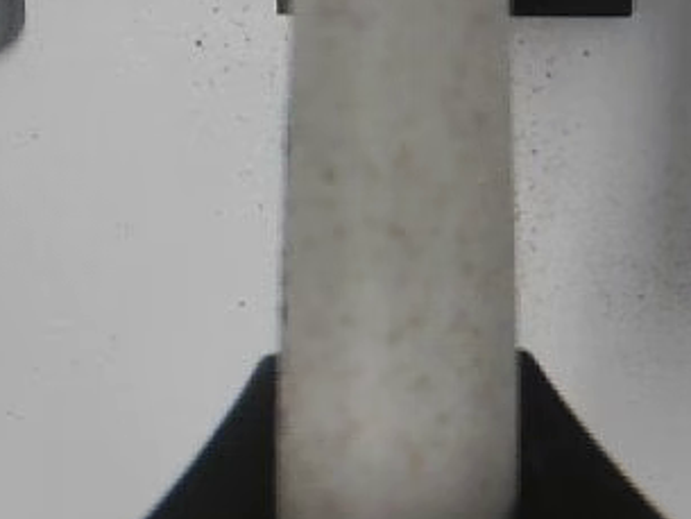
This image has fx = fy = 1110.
Prompt: Give me the range from the camera to the spot at pixel (19,486).
Response: approx. 30.3 centimetres

Prompt: Distance of the spot at pixel (166,134) relative to the spot at pixel (415,400)?
Response: approx. 18.8 centimetres

Prompt: how about the spot at pixel (415,400), is it farther than 20 centimetres from the camera
Response: no

Prompt: Work out how far the spot at pixel (587,284) is from the spot at pixel (408,37).
Response: approx. 17.8 centimetres

Prompt: Who is nearer to the camera, the spot at pixel (408,37) or the spot at pixel (626,338)?
Response: the spot at pixel (408,37)

